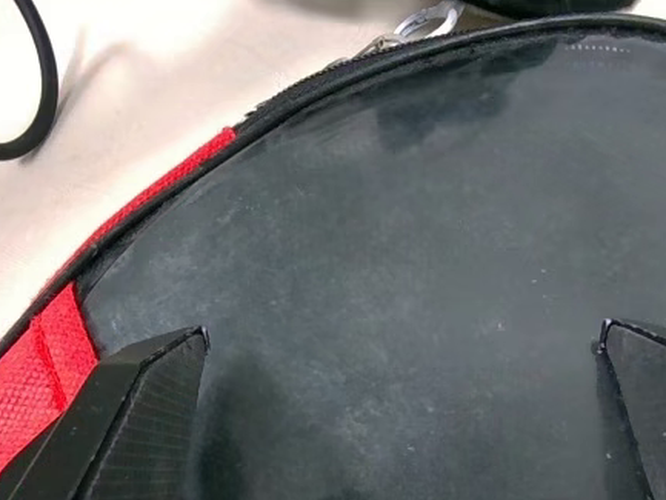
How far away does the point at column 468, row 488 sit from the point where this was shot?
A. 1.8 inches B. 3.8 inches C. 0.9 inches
B
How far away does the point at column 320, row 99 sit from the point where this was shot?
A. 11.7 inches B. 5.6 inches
B
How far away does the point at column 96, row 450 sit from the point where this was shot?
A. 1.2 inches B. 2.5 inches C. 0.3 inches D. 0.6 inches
B
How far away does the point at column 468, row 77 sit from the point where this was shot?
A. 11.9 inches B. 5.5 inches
B
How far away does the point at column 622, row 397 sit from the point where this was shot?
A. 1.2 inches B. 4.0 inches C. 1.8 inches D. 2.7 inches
B
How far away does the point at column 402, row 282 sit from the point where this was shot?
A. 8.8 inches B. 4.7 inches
B
